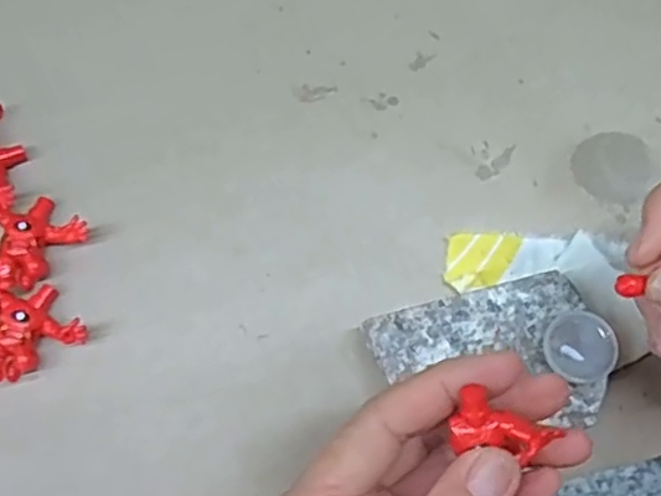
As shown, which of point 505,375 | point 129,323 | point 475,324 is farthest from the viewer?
point 129,323

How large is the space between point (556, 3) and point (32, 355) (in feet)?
0.90

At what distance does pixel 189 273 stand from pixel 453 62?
15.0 cm

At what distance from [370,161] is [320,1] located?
85 millimetres

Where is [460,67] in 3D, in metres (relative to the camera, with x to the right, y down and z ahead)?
(0.059, -0.082, 0.331)

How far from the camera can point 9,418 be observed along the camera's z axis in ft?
0.99

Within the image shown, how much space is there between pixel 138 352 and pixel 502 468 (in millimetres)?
161

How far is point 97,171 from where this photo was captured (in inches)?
12.83

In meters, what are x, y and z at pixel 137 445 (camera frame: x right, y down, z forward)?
(-0.075, 0.077, 0.292)

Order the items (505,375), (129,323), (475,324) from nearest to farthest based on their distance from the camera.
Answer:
(505,375) < (475,324) < (129,323)

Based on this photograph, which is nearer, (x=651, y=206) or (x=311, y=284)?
(x=651, y=206)

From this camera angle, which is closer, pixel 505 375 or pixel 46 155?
pixel 505 375

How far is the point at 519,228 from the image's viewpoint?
309mm

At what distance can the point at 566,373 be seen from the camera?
26.9cm

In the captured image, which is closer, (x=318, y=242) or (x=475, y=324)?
(x=475, y=324)

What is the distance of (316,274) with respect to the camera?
11.97 inches

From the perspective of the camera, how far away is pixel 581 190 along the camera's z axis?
0.31 metres

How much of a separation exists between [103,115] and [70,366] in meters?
0.11

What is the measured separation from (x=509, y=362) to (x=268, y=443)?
114 mm

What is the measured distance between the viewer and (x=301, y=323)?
11.75 inches

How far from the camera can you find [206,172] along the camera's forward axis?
0.32 m

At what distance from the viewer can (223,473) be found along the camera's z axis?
0.28 metres

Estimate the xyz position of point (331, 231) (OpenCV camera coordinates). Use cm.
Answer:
(0.1, -0.7, 30.9)
